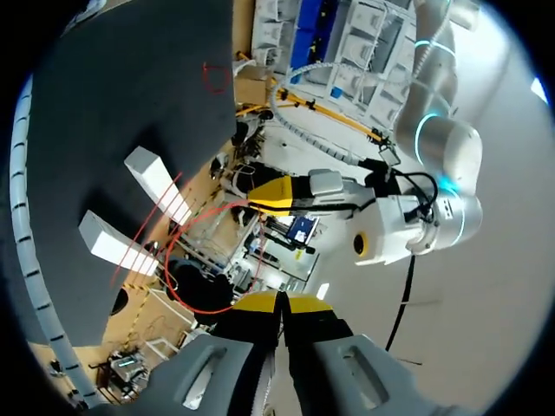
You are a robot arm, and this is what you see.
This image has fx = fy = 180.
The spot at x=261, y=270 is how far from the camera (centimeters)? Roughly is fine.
584 cm.
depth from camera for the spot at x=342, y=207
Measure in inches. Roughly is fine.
It's about 8 in away.
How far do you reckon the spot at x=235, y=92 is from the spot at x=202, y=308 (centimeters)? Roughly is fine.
The distance is about 193 cm.
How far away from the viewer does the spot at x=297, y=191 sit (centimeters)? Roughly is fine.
That's 18 cm.
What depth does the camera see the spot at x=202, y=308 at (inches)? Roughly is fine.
I'd estimate 54 in.
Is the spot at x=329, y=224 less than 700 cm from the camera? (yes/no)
yes
